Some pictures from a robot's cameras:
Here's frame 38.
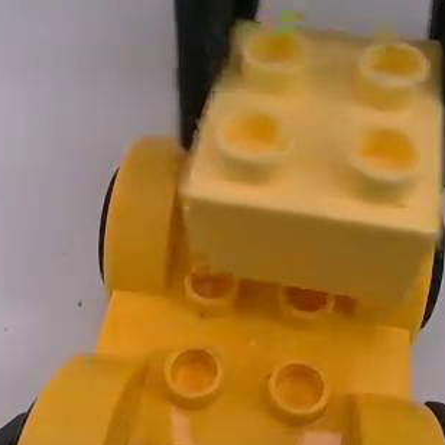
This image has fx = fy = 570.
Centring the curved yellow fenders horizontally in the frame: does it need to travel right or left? Right
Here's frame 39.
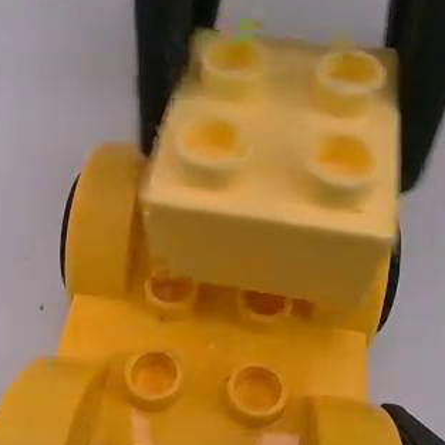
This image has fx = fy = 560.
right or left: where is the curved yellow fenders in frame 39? Left
